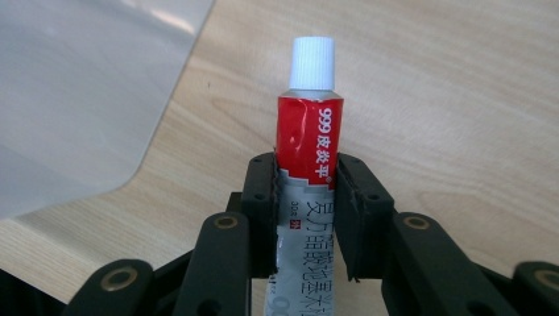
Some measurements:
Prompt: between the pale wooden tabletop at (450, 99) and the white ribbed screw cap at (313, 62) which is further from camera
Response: pale wooden tabletop

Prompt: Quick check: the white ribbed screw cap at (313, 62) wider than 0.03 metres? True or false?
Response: False.

